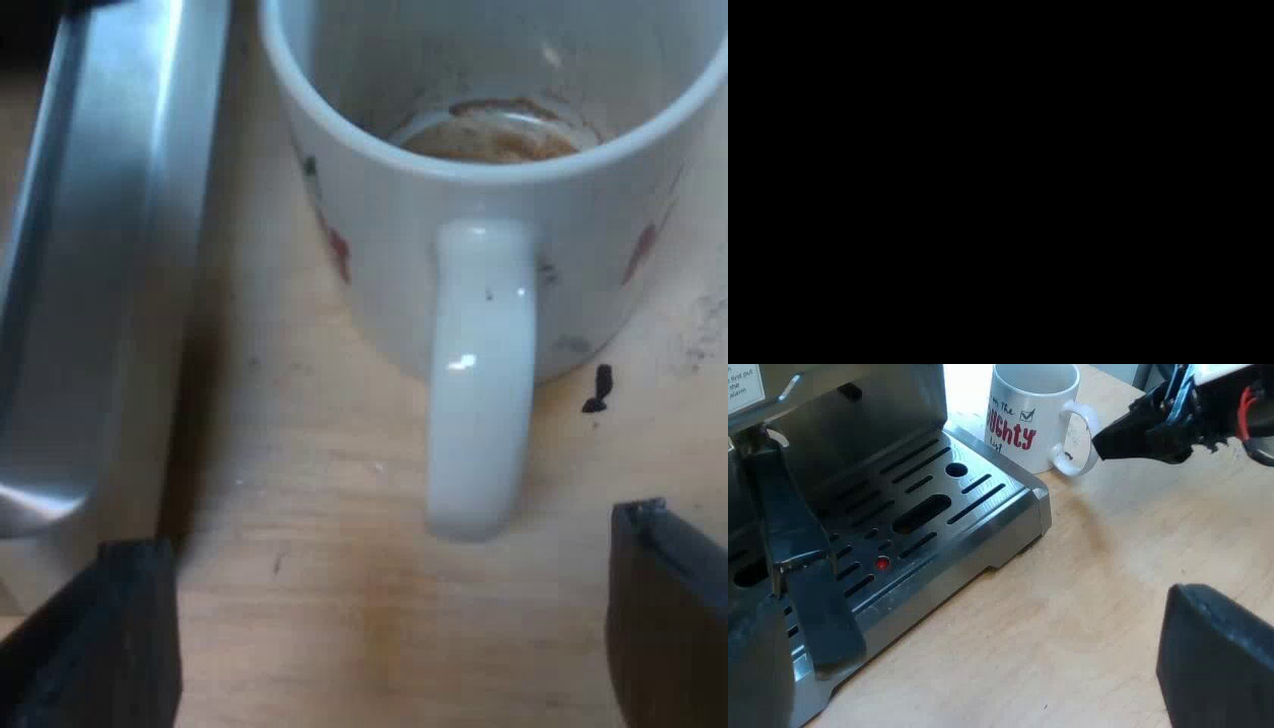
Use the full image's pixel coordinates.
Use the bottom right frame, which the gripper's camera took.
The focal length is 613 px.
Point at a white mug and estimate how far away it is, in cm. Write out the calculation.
Location: (1033, 409)
Opposite edges: (988, 406), (1097, 416)
Size in the image = √((1097 - 988)² + (416 - 406)²) = 109 px
Actual size ≈ 10.1 cm
Distance from the camera = focal length × actual size / size in the image = 613 × 10.1 / 109 = 56.8 cm
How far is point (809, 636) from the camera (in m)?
0.231
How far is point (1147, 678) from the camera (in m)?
0.446
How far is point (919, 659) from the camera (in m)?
0.444
